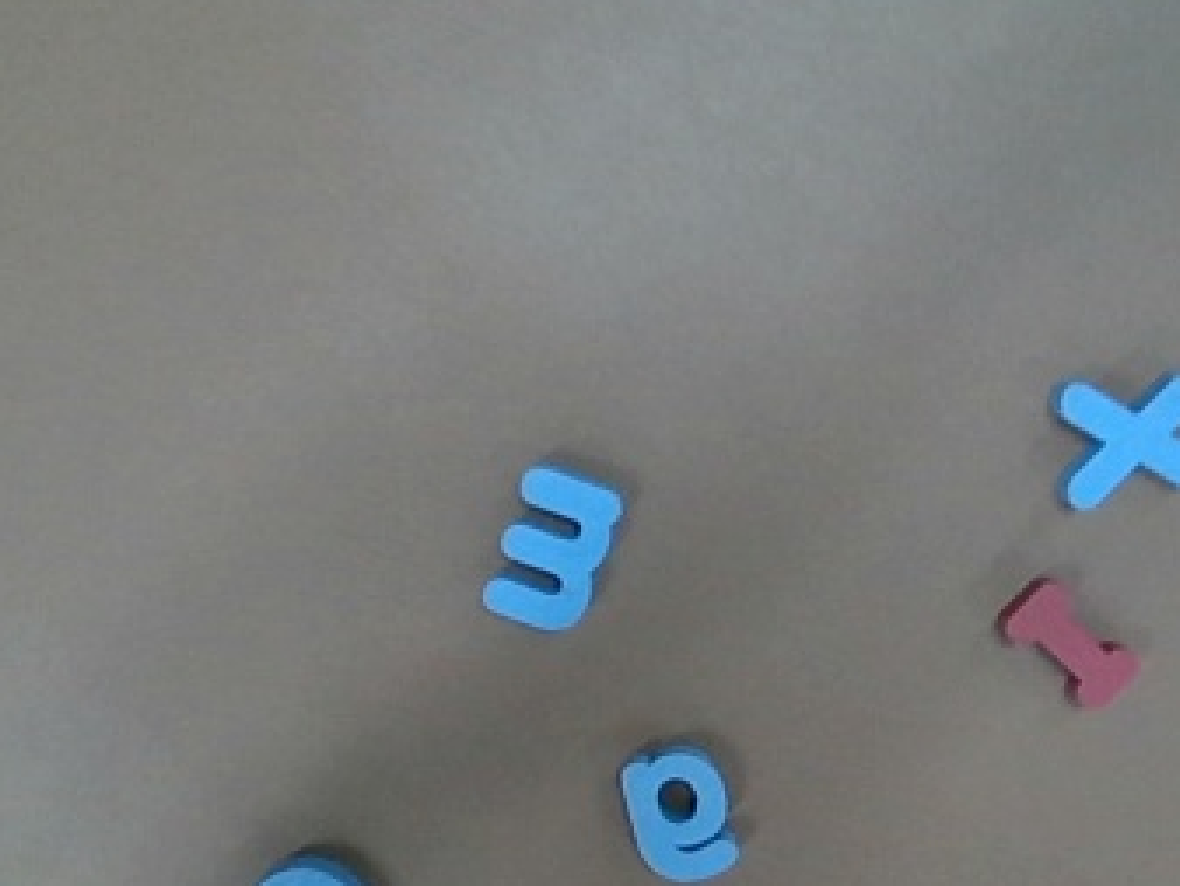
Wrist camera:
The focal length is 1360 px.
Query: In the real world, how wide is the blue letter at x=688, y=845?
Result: Around 24 mm.
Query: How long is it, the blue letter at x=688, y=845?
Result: Around 34 mm.
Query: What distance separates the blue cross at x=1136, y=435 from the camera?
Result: Around 305 mm.
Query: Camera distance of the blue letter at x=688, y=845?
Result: Around 331 mm.
